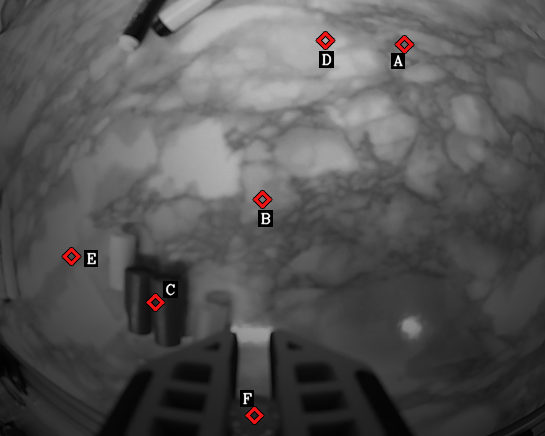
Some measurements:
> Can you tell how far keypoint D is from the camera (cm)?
12.4 centimetres.
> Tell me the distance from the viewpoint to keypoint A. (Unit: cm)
11.0 centimetres.
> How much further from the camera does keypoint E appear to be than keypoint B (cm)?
4.4 centimetres.
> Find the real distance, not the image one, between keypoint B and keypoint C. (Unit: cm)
7.5 centimetres.
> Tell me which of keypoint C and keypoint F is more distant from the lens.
Keypoint C.
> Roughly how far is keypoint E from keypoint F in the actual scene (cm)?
18.6 centimetres.
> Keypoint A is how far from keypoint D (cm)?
4.2 centimetres.
